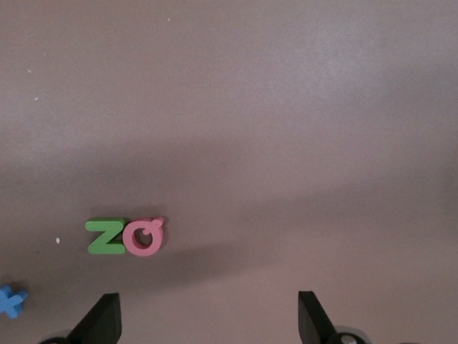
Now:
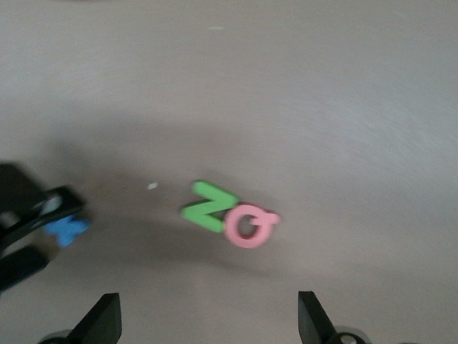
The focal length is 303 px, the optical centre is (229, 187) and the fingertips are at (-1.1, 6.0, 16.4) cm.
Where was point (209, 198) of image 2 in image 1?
[102, 230]
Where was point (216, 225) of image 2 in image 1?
[119, 248]
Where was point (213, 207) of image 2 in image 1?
[109, 235]
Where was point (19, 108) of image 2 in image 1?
out of view
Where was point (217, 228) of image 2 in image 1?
[121, 249]
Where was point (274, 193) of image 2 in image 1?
[150, 203]
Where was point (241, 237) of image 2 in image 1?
[142, 248]
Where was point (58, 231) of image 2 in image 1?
[4, 308]
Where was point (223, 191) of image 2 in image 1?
[109, 220]
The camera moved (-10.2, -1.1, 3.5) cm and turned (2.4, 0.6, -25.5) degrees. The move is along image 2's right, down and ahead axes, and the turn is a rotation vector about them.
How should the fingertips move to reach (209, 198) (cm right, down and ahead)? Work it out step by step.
In image 1: (102, 230)
Lens distortion: small
Without the rotation = (102, 230) rotated by (-2.4, -0.6, 25.5) degrees = (89, 183)
Parallax in x = 89 - 209 = -120 px
Pixels from centre = 89 - 229 = -140 px
Depth = (focal length × move right - pixels from centre × move ahead) / parallax = (303 × (-10.2) - (-140) × 3.5) / (-120) = (-3090.6 - (-490)) / (-120) = -2600.6 / (-120) = 21.7 cm
Right of the camera = (x - centre x) × depth / focal length = (209 - 229) × 21.7 / 303 = -1.4 cm
Down from the camera = (y - centre y) × depth / focal length = (198 - 187) × 21.7 / 303 = 0.8 cm
From the fingertips = (right, down, depth) - fingertips = (-1.4, 0.8, 21.7) - (-1.1, 6.0, 16.4) = (-0.3, -5.2, 5.3) cm
Between the fingers? no
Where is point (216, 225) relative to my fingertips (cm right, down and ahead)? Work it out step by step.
In image 1: (119, 248)
Lens distortion: small
Without the rotation = (119, 248) rotated by (-2.4, -0.6, 25.5) degrees = (96, 206)
Parallax in x = 96 - 216 = -120 px
Pixels from centre = 96 - 229 = -133 px
Depth = (focal length × move right - pixels from centre × move ahead) / parallax = (303 × (-10.2) - (-133) × 3.5) / (-120) = (-3090.6 - (-465.5)) / (-120) = -2625.1 / (-120) = 21.9 cm
Right of the camera = (x - centre x) × depth / focal length = (216 - 229) × 21.9 / 303 = -0.9 cm
Down from the camera = (y - centre y) × depth / focal length = (225 - 187) × 21.9 / 303 = 2.7 cm
From the fingertips = (right, down, depth) - fingertips = (-0.9, 2.7, 21.9) - (-1.1, 6.0, 16.4) = (0.2, -3.3, 5.5) cm
Between the fingers? no
